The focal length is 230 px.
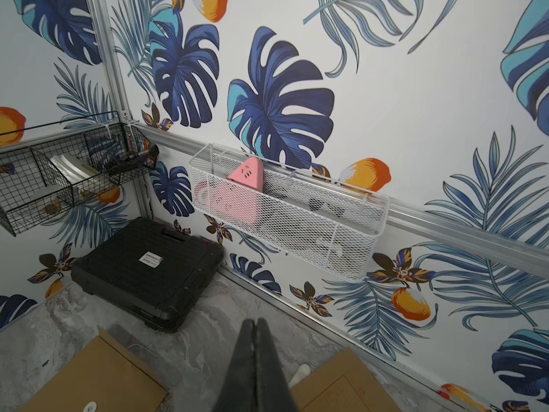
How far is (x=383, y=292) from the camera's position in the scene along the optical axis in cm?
56.8

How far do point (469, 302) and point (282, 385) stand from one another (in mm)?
579

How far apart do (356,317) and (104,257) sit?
29.45 inches

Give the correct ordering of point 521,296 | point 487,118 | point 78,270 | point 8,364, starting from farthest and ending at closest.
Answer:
1. point 78,270
2. point 8,364
3. point 521,296
4. point 487,118

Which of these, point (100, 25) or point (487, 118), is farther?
point (100, 25)

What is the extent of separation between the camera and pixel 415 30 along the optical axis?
0.334 m

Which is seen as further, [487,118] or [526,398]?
[526,398]

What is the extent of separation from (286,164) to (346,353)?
48.2 centimetres

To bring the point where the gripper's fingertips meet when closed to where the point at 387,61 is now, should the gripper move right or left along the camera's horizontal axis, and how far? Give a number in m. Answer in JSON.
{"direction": "right", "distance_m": 0.178}

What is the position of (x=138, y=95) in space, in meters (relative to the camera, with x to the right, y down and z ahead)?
(-0.400, -0.301, 0.638)

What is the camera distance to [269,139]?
51.1 centimetres

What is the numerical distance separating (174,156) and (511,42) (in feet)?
2.373

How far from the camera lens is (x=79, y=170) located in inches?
20.06

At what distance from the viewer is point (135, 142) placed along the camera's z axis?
693mm

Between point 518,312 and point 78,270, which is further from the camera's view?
point 78,270

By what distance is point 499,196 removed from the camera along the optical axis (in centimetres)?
38.2

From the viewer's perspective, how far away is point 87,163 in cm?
61.8

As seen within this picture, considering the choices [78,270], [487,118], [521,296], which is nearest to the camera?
[487,118]

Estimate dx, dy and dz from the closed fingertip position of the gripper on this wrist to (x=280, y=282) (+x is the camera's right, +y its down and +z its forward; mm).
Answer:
(23, 176, 638)

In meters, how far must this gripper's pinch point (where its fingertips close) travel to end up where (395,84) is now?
0.406

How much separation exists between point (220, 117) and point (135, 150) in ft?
1.169

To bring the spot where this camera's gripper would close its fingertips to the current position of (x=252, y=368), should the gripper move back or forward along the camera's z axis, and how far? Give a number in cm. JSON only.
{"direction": "back", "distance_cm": 2.7}

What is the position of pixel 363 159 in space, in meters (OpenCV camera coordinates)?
(0.165, -0.081, 0.444)

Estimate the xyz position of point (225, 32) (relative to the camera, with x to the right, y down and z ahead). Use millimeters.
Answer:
(-98, -322, 446)

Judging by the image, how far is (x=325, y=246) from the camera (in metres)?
0.406

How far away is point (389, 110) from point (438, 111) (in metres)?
0.065

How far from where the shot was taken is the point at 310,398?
1.738ft
